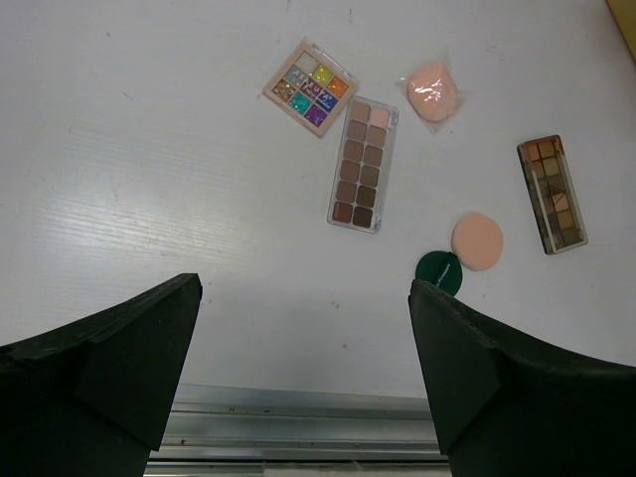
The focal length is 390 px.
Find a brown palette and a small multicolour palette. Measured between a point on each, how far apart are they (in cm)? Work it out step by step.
Brown palette: at (370, 129), depth: about 39.1 cm
Small multicolour palette: at (312, 88), depth: about 37.9 cm
Offset across the image: about 6.8 cm
Depth offset = 39.1 - 37.9 = 1.2 cm
Total distance = sqrt(offset across the image^2 + depth offset^2) = sqrt(6.8^2 + 1.2^2) = 6.9 cm
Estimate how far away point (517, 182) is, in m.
0.431
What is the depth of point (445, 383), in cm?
10.8
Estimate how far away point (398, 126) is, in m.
0.401
